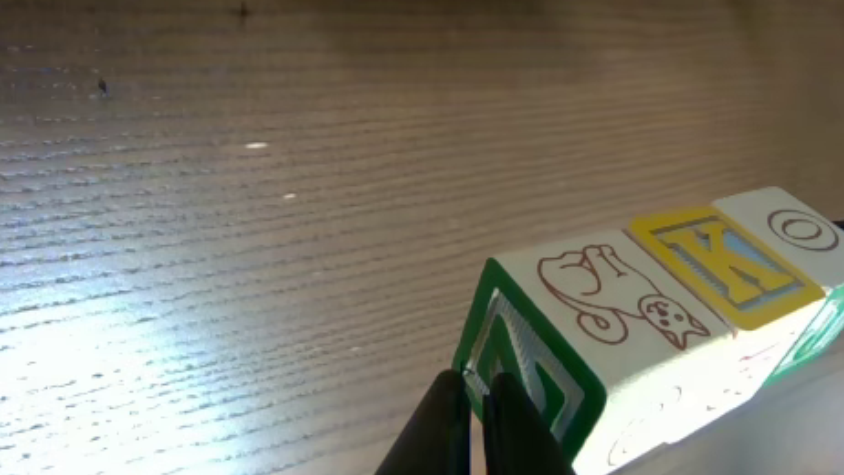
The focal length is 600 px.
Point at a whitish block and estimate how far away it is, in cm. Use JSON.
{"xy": [587, 322], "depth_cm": 8.9}
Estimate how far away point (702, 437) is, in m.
0.353
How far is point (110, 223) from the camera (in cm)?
14.8
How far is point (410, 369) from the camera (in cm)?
21.4
